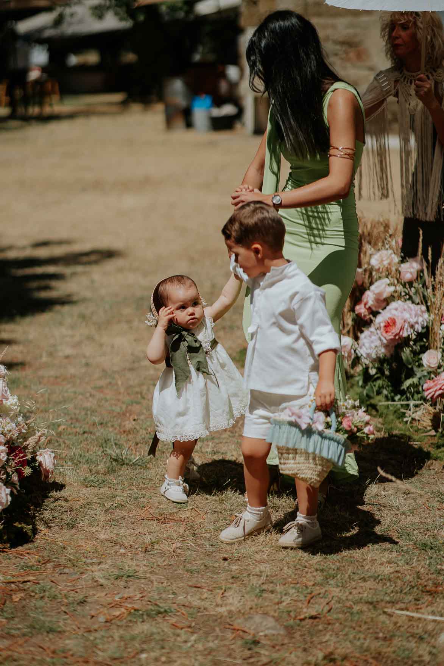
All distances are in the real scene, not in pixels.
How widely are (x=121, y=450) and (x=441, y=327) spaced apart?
6.36ft

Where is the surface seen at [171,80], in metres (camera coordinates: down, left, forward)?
(-6.84, 1.37, 21.45)

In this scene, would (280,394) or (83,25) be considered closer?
(280,394)

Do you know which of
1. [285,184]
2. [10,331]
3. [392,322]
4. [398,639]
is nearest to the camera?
[398,639]

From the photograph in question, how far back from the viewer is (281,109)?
11.2ft

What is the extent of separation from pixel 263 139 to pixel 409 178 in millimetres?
1255

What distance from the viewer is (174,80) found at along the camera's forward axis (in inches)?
843

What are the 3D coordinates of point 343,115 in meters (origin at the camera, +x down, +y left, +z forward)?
(-0.91, -0.51, 3.30)

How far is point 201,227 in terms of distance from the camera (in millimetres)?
11148

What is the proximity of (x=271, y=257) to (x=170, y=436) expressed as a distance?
40.7 inches

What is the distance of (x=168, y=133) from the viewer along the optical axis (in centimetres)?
2220

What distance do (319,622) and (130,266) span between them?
6.80 metres

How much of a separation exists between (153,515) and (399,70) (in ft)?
8.76

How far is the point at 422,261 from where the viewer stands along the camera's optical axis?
472 centimetres

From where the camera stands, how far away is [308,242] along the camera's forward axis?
12.0 feet

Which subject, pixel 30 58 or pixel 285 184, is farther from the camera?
pixel 30 58

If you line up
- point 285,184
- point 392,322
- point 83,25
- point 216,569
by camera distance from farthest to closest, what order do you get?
point 83,25 > point 392,322 > point 285,184 > point 216,569

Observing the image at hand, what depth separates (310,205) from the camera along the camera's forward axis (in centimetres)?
333

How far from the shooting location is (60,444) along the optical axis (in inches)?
178

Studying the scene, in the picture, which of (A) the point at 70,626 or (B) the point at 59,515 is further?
(B) the point at 59,515

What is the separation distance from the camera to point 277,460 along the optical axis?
367 cm

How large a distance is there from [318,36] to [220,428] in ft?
5.93

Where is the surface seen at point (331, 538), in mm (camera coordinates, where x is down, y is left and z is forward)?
(889, -475, 3424)
